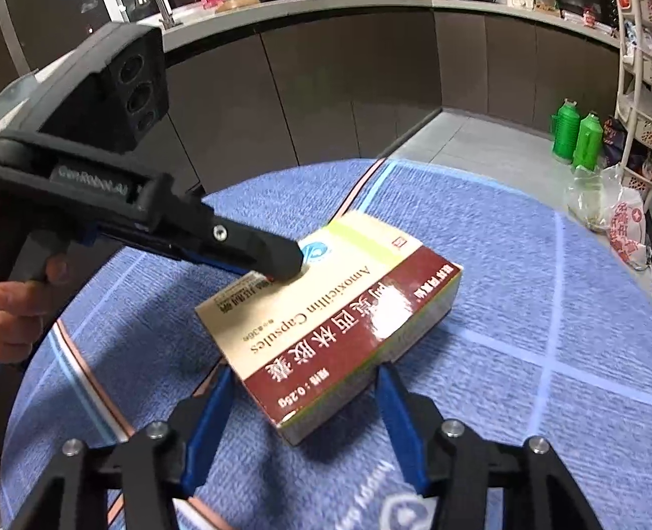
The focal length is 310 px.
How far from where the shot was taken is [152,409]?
0.143m

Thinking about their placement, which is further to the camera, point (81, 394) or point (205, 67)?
point (205, 67)

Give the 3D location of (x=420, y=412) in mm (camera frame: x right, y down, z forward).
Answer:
(30, 45, 85)

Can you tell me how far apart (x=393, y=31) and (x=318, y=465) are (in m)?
1.587

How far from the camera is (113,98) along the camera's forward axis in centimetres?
10.0

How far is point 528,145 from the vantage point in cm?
135.8

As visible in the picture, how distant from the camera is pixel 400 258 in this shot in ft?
0.456

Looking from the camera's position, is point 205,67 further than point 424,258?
Yes

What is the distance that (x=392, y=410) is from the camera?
3.75 inches

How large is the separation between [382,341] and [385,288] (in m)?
0.025

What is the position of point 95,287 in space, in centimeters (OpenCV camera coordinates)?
(-21.9, 1.7, 23.4)

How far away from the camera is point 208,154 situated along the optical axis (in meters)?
0.714

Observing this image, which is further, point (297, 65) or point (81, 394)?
point (297, 65)

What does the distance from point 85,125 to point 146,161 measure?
1.991 feet

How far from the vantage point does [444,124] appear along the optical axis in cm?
165.2

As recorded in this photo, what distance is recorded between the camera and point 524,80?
50.27 inches

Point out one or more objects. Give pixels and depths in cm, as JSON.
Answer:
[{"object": "medicine box", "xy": [331, 318], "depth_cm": 12.0}]

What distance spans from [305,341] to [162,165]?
685 millimetres
